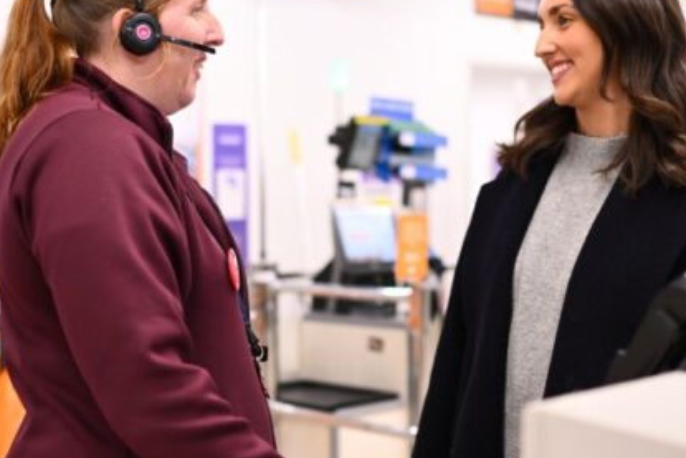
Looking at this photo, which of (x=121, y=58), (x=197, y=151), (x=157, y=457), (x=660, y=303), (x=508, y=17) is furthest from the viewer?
(x=508, y=17)

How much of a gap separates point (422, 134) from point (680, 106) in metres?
4.30

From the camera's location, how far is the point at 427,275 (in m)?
4.32

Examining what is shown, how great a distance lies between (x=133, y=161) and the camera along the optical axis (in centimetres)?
135

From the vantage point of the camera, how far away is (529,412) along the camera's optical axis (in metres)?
0.89

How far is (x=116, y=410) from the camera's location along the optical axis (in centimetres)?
129

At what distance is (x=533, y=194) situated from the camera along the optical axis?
179 centimetres

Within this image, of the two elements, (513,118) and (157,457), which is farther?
(513,118)

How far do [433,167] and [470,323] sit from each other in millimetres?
4229

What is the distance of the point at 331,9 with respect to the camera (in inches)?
330

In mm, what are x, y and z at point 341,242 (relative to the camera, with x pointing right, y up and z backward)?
(-7, -59, -5150)

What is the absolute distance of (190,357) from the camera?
1392mm

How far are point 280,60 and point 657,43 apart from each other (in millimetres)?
6472

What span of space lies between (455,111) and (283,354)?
2.63 m

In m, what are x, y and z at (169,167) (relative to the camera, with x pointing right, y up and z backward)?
(-0.22, 0.08, -1.45)

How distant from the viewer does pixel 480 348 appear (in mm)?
1733

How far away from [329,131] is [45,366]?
281 inches

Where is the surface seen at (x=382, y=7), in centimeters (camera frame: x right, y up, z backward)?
(30, 167, -870)

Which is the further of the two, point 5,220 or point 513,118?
point 513,118

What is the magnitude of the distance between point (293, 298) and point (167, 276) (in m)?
7.07

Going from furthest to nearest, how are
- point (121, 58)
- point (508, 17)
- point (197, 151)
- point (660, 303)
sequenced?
1. point (508, 17)
2. point (197, 151)
3. point (121, 58)
4. point (660, 303)

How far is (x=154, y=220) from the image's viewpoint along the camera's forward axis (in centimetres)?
134

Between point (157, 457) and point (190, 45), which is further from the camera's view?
point (190, 45)
